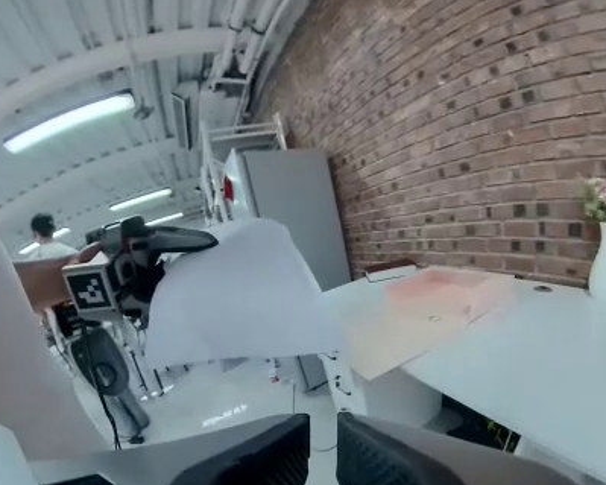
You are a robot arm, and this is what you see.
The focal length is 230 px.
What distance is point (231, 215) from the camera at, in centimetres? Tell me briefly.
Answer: Seen from the camera, point (231, 215) lies at a depth of 172.8 centimetres.
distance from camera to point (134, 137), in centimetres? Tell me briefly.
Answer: The distance from the camera to point (134, 137) is 296.9 centimetres.
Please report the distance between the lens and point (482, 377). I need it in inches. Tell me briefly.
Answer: The camera sees point (482, 377) at a depth of 11.1 inches.
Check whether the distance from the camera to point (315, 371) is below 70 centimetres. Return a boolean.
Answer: False
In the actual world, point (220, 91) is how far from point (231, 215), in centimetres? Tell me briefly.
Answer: In the real scene, point (220, 91) and point (231, 215) are separated by 159.8 centimetres, point to point.
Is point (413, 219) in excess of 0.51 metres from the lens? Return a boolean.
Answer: True
